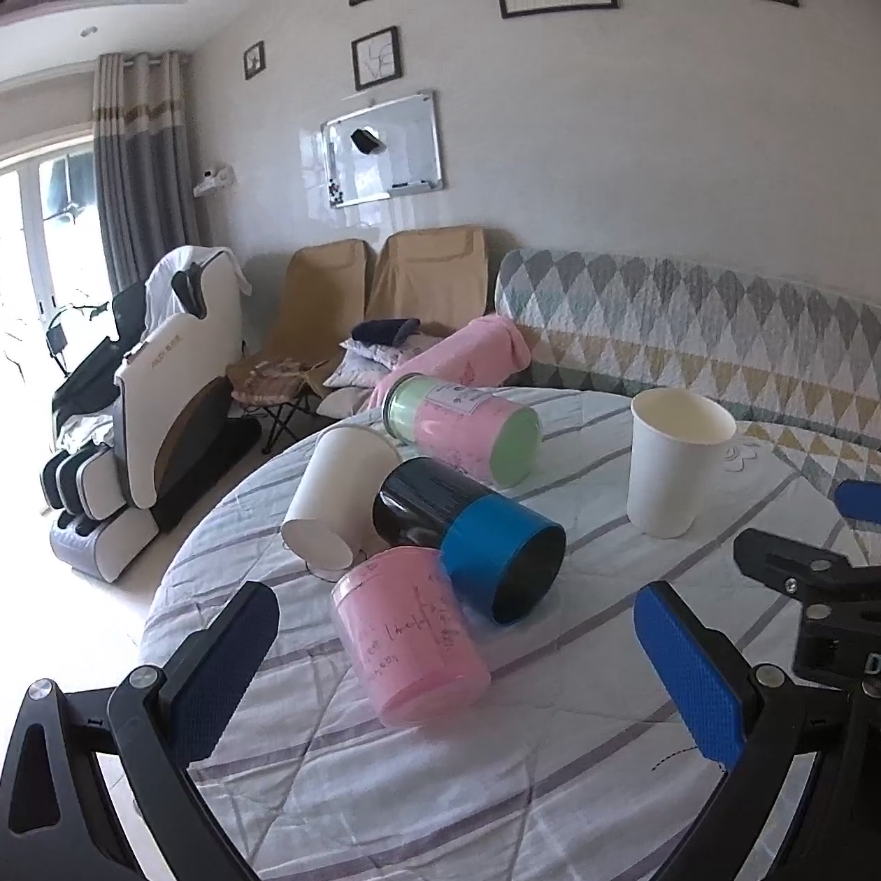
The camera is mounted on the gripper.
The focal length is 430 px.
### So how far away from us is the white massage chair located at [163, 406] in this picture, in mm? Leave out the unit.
1337

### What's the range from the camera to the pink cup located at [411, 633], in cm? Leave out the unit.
17

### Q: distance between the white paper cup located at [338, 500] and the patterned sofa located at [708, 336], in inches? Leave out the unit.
48

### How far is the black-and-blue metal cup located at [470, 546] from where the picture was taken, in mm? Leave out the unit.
218

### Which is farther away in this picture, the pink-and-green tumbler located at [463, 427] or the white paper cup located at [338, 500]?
pink-and-green tumbler

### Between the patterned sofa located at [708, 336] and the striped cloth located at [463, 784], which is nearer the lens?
striped cloth

